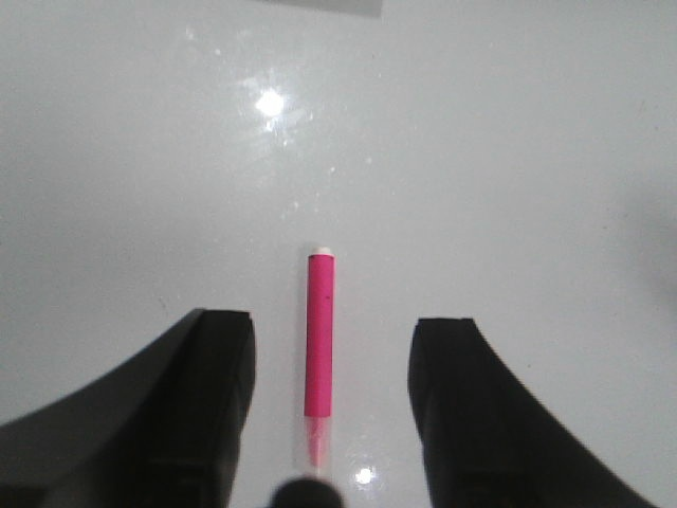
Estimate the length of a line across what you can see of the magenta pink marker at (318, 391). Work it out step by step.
Actual size ≈ 12.7 cm
Endpoints: (317, 470), (321, 248)
Size in the image = √((321 - 317)² + (470 - 248)²) = 222 px
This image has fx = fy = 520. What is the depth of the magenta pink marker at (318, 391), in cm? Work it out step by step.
Depth = focal length × actual size / size in the image = 520 × 12.7 / 222 = 29.7 cm
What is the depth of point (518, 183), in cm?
34.0
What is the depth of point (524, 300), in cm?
32.3
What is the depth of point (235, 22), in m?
0.360
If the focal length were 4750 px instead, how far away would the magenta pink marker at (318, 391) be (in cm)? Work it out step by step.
Depth = focal length × actual size / size in the image = 4750 × 12.7 / 222 = 271.7 cm
